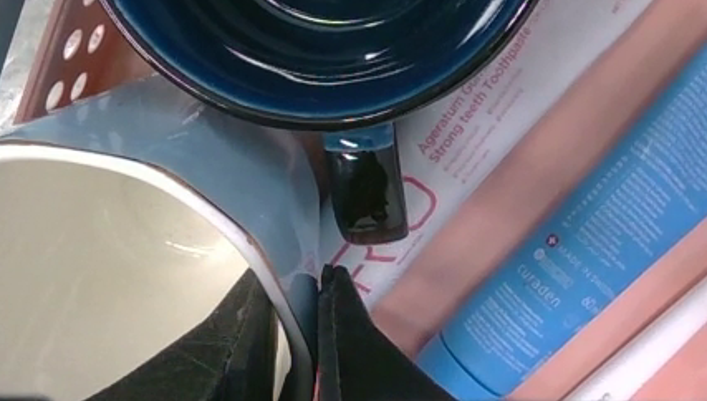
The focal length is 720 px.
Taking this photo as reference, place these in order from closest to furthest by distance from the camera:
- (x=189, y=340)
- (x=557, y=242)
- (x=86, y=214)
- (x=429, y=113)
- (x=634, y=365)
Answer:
(x=189, y=340), (x=86, y=214), (x=429, y=113), (x=557, y=242), (x=634, y=365)

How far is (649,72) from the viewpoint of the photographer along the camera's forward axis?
21.7 cm

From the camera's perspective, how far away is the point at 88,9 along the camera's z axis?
6.98 inches

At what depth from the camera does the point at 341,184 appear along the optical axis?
154 millimetres

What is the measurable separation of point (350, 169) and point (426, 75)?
28 mm

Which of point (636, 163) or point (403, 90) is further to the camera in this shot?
point (636, 163)

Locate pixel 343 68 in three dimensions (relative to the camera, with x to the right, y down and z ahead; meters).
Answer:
(-0.002, -0.027, 0.146)

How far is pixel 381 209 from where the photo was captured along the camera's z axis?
15.6cm

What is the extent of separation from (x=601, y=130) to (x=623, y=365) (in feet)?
0.268

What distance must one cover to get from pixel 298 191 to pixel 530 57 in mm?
84

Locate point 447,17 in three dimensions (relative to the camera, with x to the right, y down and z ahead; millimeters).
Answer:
(18, -36, 141)

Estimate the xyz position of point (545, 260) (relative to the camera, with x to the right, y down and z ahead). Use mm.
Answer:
(58, 18, 219)

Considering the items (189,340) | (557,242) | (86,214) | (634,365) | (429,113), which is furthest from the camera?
(634,365)

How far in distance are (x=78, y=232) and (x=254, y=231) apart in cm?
7.3

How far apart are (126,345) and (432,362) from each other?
3.89 inches

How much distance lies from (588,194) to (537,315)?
3.9 centimetres

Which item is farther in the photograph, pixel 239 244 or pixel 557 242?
pixel 557 242

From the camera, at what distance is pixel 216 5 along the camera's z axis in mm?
147

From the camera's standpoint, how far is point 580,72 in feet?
0.672

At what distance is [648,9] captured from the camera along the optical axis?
0.690 feet

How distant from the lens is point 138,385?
0.082 meters

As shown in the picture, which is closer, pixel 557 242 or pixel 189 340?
pixel 189 340

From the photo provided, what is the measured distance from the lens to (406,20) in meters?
0.149
